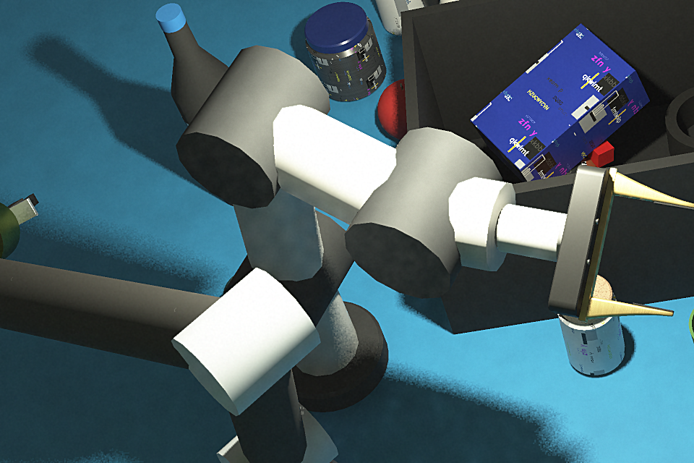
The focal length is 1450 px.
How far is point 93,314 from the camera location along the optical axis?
123.3cm

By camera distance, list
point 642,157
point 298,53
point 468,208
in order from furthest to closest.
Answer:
1. point 298,53
2. point 642,157
3. point 468,208

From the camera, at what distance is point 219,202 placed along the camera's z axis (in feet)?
6.070

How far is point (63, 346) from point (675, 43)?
0.812 metres

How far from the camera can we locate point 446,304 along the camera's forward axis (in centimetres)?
158.6

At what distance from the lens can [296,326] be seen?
1.148m

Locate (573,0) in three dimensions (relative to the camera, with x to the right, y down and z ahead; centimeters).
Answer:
(25.5, -25.9, 163.1)

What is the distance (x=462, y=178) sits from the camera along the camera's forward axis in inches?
48.11

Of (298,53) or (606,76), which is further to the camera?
(298,53)

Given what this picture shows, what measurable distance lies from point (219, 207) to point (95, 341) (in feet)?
2.022

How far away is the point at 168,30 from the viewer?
5.362ft

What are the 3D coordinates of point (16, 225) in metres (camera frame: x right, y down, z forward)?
(-0.358, -0.007, 1.572)

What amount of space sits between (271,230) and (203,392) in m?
0.348

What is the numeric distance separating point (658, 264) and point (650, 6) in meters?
0.307

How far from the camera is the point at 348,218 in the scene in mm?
1259

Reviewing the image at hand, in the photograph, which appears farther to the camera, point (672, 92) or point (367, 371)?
point (672, 92)

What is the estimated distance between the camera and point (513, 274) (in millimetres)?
1548

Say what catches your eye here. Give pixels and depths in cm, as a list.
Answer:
- jar (345, 51): 183.7 cm
- cube (602, 154): 161.1 cm
